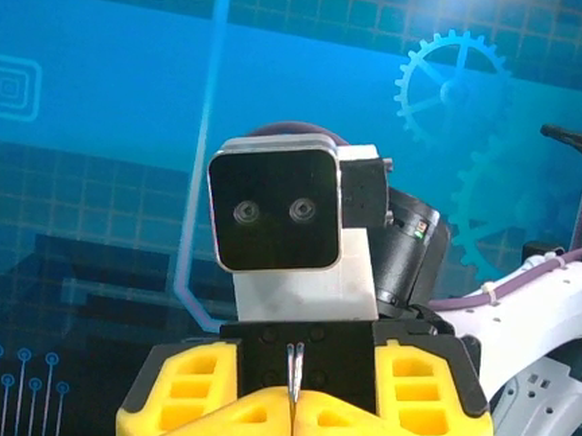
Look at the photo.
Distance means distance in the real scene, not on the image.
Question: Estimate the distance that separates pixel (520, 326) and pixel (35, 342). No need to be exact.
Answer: roughly 24 in

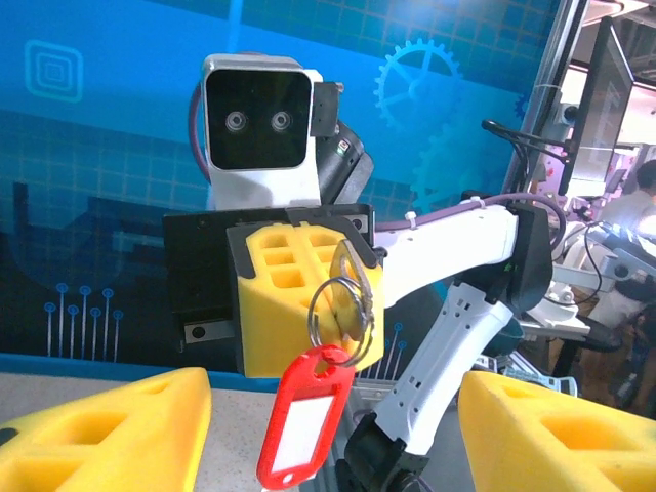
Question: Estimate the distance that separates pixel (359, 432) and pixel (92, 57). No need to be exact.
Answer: roughly 25 in

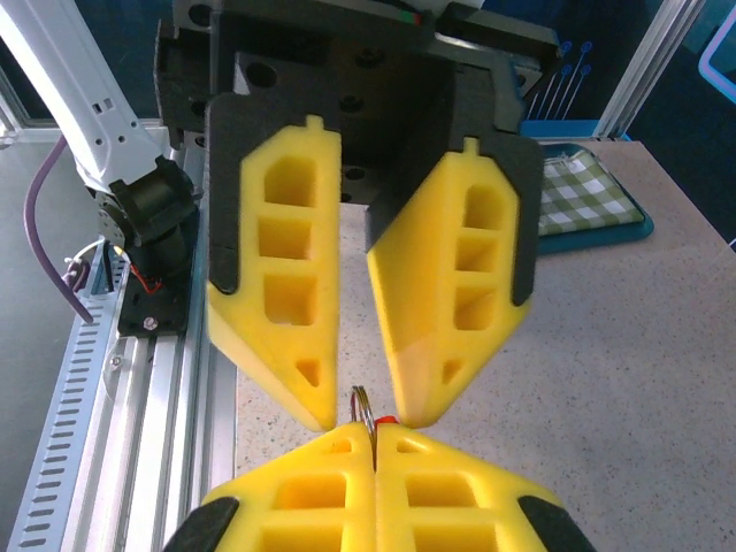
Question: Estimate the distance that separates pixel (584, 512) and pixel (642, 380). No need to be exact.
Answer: roughly 7 in

